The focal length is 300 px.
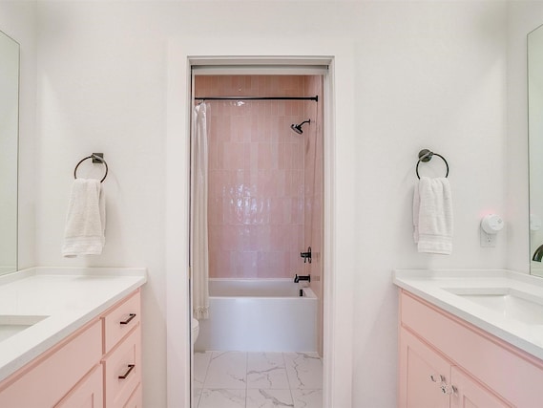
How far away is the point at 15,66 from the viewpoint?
55.3 inches

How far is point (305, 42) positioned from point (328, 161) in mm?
610

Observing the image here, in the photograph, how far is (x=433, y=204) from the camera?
1.49m

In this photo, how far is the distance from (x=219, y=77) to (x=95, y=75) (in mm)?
1824

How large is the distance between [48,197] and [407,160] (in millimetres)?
1873

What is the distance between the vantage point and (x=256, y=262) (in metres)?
3.25

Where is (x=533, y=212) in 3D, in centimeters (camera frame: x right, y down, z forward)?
(124, 4, 150)

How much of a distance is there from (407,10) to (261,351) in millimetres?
2508

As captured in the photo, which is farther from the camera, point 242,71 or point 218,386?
point 218,386

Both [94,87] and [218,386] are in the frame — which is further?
[218,386]

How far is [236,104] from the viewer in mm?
3225

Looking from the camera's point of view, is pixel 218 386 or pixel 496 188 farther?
pixel 218 386

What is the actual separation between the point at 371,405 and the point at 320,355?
889 mm

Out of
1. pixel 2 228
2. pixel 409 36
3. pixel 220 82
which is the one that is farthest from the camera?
pixel 220 82

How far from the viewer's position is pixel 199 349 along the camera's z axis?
249cm

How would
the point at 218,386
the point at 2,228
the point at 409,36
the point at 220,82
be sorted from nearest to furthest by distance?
the point at 2,228, the point at 409,36, the point at 218,386, the point at 220,82

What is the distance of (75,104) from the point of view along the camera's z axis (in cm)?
153

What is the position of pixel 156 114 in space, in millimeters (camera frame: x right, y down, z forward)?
(-593, -463, 1546)

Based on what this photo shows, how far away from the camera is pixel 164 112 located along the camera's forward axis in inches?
60.9

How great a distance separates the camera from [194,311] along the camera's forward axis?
91.9 inches

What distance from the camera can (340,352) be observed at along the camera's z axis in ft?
5.13

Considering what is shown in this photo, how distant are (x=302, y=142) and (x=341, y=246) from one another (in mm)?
1908

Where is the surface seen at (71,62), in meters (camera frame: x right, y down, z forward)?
(-1.04, -0.73, 1.53)
